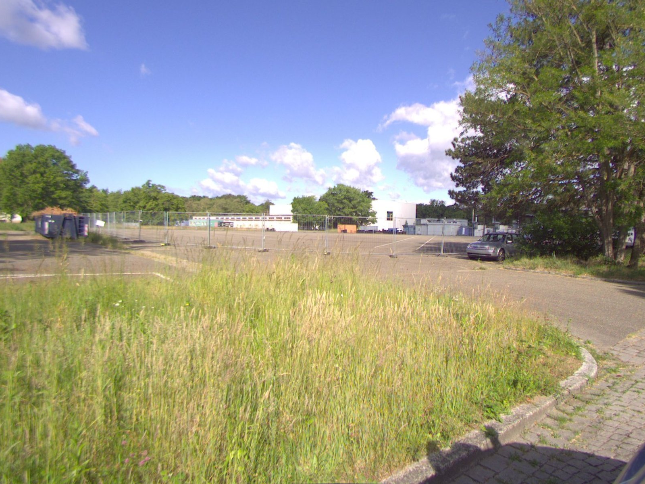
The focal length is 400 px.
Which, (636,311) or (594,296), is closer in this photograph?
(636,311)

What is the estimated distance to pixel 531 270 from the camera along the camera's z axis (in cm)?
1530

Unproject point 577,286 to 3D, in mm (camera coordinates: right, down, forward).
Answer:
(7177, 1213, 10903)

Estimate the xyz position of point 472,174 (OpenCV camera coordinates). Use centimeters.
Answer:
(913, -395, 2387)

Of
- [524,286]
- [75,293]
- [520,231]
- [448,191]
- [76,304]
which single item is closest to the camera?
[76,304]

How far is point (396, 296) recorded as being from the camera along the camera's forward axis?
6.70 metres

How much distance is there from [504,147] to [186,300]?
23545mm

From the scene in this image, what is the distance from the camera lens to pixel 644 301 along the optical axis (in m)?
8.73

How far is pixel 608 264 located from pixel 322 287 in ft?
47.3

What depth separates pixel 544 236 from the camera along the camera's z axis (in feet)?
57.3

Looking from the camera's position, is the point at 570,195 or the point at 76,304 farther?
the point at 570,195

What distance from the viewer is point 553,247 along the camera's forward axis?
17446 mm

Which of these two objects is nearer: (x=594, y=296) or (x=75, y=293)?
(x=75, y=293)

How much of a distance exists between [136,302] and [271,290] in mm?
1623

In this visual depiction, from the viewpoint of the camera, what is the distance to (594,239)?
16.9 meters

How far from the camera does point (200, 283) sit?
5.04m

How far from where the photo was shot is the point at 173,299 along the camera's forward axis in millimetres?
4729

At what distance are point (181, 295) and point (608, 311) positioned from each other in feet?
25.6

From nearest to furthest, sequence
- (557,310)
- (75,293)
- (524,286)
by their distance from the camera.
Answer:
(75,293) → (557,310) → (524,286)

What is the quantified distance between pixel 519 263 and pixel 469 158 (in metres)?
9.14

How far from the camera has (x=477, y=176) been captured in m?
23.6

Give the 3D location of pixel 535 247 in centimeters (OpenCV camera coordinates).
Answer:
(955, 24, 1740)

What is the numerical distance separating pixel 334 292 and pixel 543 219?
46.1 ft
